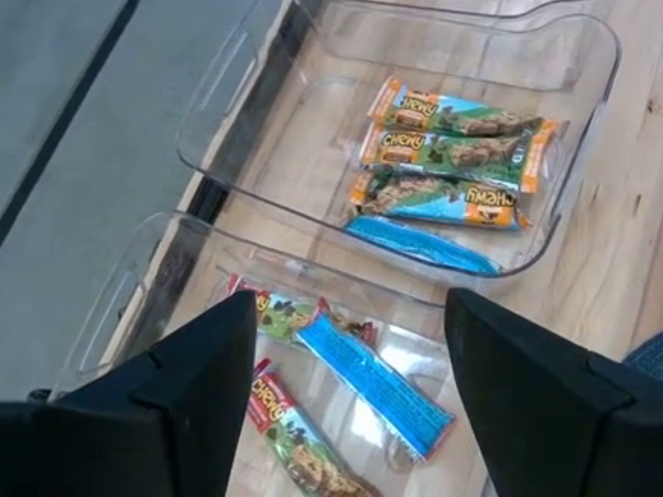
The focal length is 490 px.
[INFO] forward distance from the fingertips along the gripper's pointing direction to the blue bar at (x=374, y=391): 0.166 metres
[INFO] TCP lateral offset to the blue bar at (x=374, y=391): 0.032 metres to the right
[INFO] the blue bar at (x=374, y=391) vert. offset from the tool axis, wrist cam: 0.151 metres down
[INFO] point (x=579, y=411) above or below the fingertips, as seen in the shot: below
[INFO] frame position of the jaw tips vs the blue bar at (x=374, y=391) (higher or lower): higher
